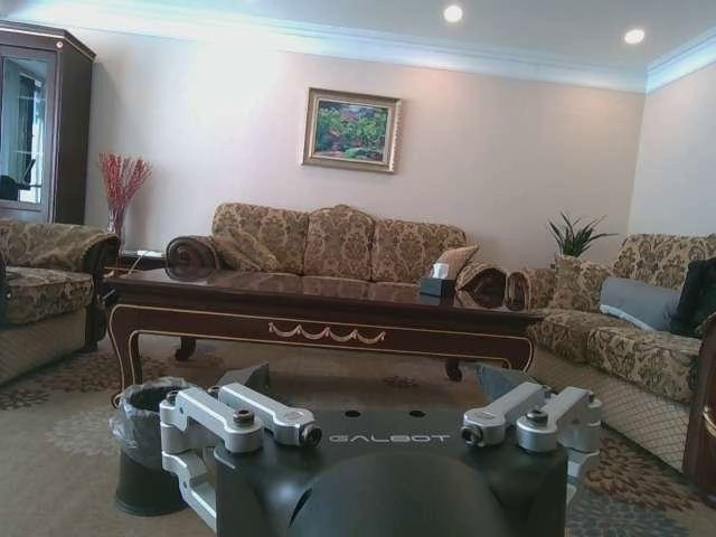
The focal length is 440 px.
Tell me if the spot at (x=495, y=195) is farther away than the spot at (x=130, y=293).
Answer:
Yes.
What's the length of the vector from the spot at (x=130, y=293) to the bin @ (x=143, y=442) (metres)?
Answer:
0.75
Please report the distance between the lens and the bin @ (x=143, y=442). (in metres)
Answer:
1.07
What's the spatial distance between the spot at (x=103, y=199) and the spot at (x=655, y=241) (metres)?
Answer:
4.06
